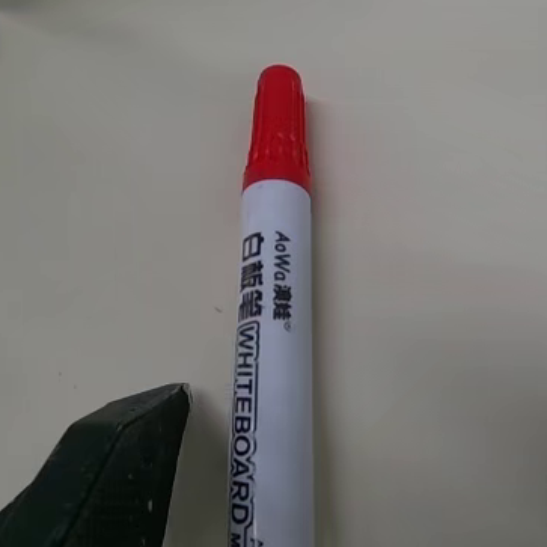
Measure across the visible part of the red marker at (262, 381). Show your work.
Actual size ≈ 1.3 cm
Endpoints: (234, 381), (311, 381)
Size in the image = 311 - 234 = 77 px
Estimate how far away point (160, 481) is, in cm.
8.4
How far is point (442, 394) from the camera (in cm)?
11.2
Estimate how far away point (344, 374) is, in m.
0.114
